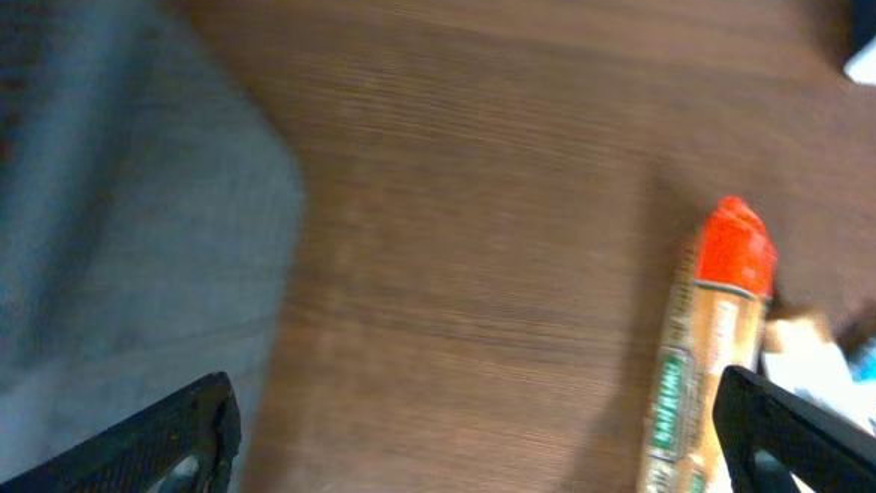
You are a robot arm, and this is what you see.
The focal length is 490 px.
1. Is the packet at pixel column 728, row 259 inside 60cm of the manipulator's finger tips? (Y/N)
Y
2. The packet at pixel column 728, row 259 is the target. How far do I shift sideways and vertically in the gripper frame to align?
right by 17.8cm, down by 10.2cm
